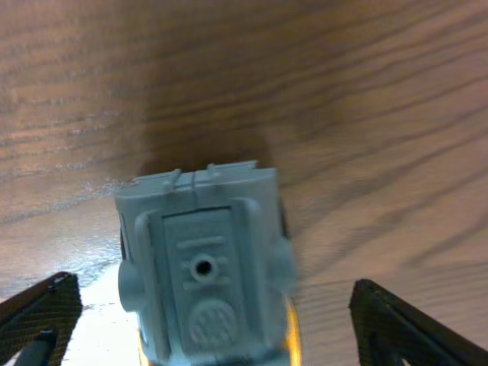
Where is the grey plastic toy left-right relative to the gripper fingers, and how far, in centimeters? Reply in plain English.
Answer: Probably 0.1 cm left.
Robot, how far up or down in your own frame do you need to shift to line up with the grey plastic toy, in centimeters? Reply in plain English.
Answer: Target offset 1.6 cm up.
